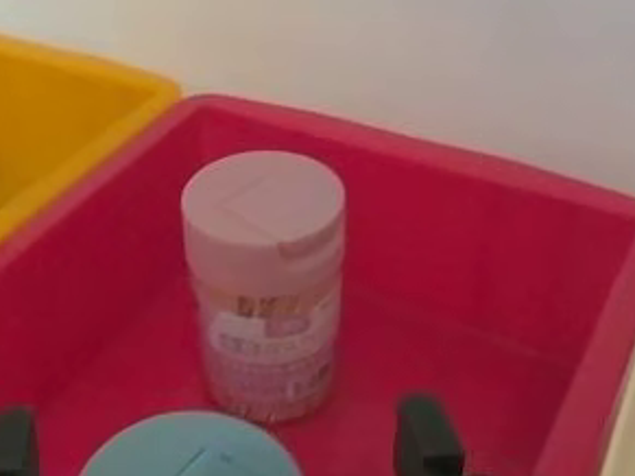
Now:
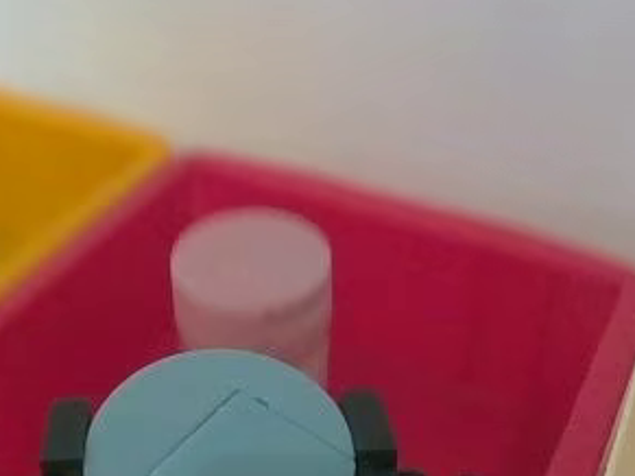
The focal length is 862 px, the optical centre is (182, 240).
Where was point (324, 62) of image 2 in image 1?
[336, 4]
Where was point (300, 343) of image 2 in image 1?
[312, 280]
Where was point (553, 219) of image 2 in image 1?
[568, 163]
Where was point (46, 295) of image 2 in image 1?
[55, 234]
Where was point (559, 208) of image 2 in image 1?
[574, 152]
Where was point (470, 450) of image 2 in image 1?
[482, 391]
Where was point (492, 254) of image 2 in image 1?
[507, 192]
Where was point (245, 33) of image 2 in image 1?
out of view
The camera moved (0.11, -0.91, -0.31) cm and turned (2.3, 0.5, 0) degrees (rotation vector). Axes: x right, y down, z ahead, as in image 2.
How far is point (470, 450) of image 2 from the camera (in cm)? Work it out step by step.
In image 1: (482, 391)
Lens distortion: small
Without the rotation = (482, 391) rotated by (-2.3, -0.5, 0) degrees = (476, 426)
Parallax in y = 426 − 450 = -24 px
Pixels from centre = 426 − 240 = 186 px
Depth = (focal length × move down − pixels from centre × move ahead) ÷ parallax = (862 × (-0.91) − 186 × (-0.31)) ÷ (-24) = (-784.42 − (-57.66)) ÷ (-24) = -726.76 ÷ (-24) = 30.3 cm
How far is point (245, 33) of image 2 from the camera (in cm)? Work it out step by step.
In image 1: out of view, so can't triangulate
Estimated depth ≈ 40.9 cm
